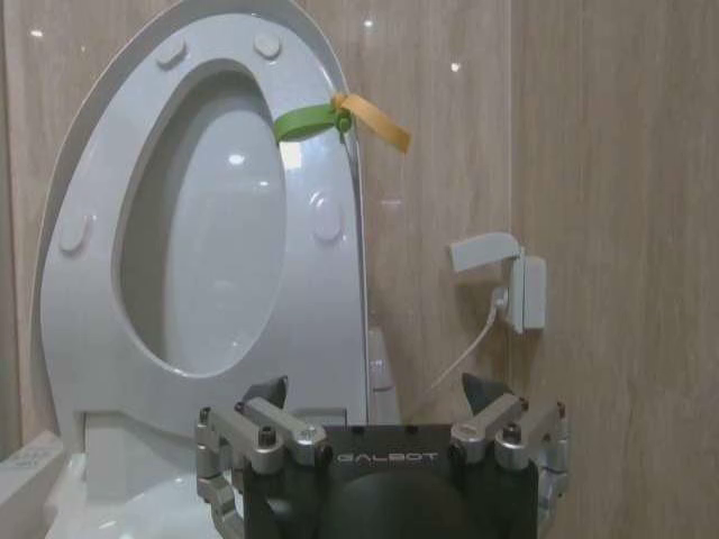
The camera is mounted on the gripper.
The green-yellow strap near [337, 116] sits 17.0 inches from the camera.
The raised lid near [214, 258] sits 19.0 inches from the camera.
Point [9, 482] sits 16.9 inches from the camera.
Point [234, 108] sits 19.9 inches from the camera.
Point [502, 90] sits 30.0 inches from the camera.
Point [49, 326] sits 16.5 inches from the camera.
